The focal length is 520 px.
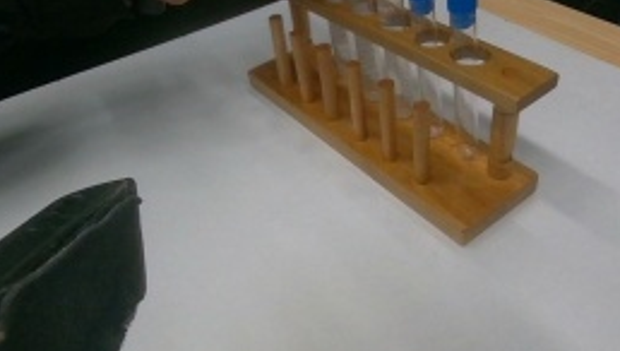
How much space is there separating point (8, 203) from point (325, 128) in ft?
0.75

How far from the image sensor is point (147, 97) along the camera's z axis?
1.509ft

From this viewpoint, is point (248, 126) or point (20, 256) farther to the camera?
point (248, 126)

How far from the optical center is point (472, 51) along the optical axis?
0.962 feet

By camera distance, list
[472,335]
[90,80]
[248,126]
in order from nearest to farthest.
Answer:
1. [472,335]
2. [248,126]
3. [90,80]

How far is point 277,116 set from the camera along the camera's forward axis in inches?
16.35

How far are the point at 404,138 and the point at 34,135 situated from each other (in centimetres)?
30.1

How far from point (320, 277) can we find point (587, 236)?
0.15 metres

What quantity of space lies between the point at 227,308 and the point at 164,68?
28.5 centimetres

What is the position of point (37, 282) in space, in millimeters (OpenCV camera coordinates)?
(-32, 13, 63)

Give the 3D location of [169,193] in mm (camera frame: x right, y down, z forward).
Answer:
(-95, 12, 364)

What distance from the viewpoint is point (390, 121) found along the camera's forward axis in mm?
315

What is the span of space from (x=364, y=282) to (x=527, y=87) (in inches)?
5.27

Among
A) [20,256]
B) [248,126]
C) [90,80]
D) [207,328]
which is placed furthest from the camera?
[90,80]

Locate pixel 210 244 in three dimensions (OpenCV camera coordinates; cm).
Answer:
(-6.0, 4.2, 32.4)

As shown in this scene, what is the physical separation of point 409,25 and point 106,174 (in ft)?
0.78

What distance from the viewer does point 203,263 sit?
313mm

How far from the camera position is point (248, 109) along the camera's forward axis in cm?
42.6

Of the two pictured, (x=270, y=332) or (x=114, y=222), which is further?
(x=270, y=332)

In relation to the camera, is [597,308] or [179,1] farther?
[179,1]

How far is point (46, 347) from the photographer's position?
65 mm

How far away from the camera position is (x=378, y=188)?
1.115 ft

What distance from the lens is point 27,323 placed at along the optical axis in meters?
0.06
